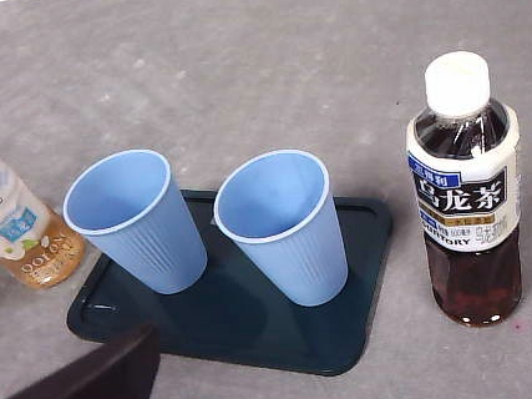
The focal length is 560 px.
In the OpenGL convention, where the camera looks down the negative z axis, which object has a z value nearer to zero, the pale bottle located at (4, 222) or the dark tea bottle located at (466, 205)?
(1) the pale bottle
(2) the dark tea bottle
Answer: 2
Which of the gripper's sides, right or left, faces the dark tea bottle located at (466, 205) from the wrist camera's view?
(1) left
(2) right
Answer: 2
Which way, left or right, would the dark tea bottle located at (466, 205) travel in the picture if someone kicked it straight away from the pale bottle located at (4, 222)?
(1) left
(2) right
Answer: 2
